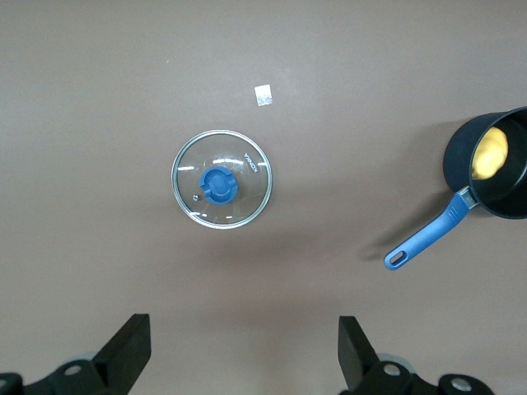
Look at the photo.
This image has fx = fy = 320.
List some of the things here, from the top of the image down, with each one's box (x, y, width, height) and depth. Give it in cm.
1. white square sticker: [254, 85, 19, 21]; 52.2 cm
2. blue saucepan: [385, 107, 142, 163]; 55.0 cm
3. yellow potato: [472, 127, 36, 53]; 53.6 cm
4. glass pot lid: [172, 130, 100, 99]; 49.5 cm

